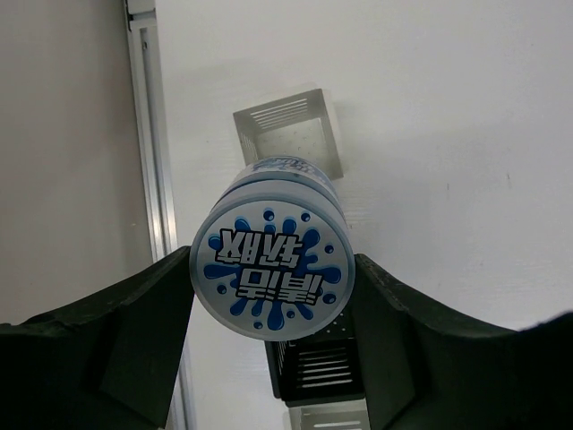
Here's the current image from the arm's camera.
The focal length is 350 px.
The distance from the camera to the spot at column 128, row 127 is 41.4 centimetres.
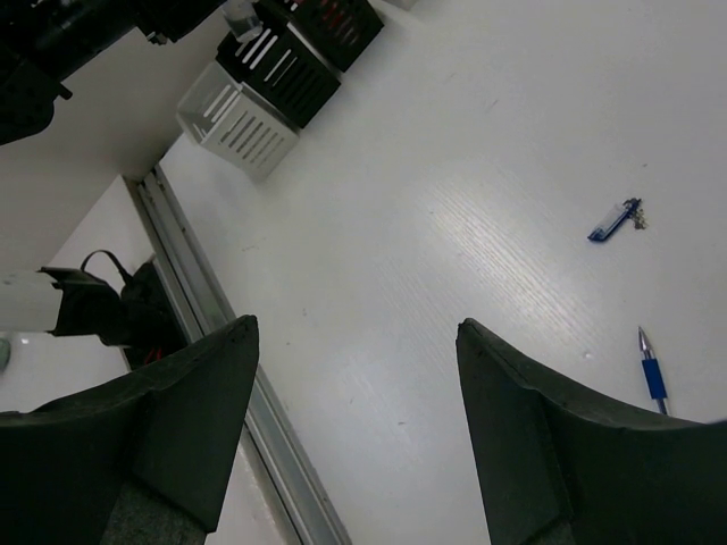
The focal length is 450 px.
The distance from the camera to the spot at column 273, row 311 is 52.4 centimetres.
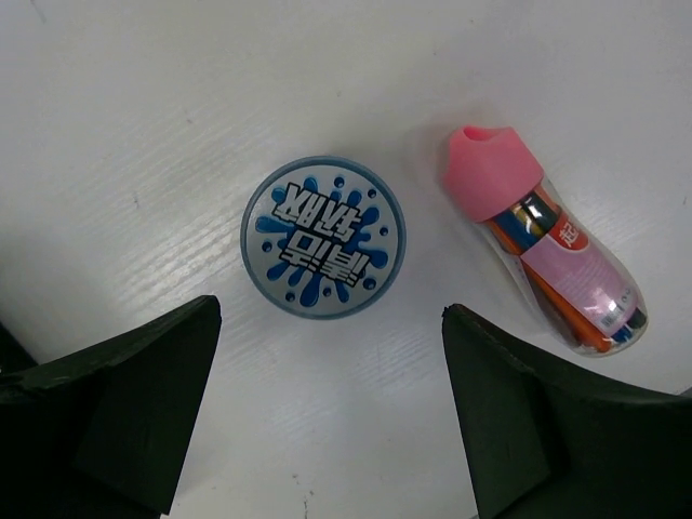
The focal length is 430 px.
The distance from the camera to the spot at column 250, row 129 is 21.9 centimetres.
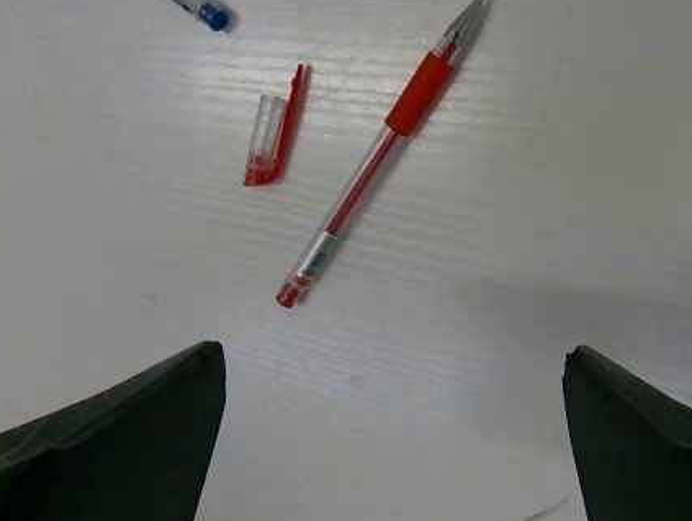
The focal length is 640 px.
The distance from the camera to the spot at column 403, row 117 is 22.4 centimetres.
